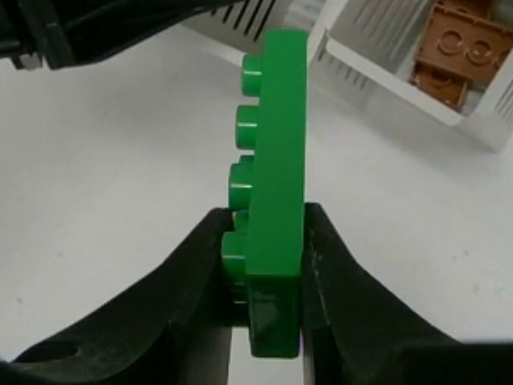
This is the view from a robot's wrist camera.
### Longest visible extent of the green brick at 275,137, in centimeters?
My estimate is 6.8 cm.

### How far is the green brick at 275,137 from me, looking through this camera, in centimeters?
Estimated at 13.0 cm.

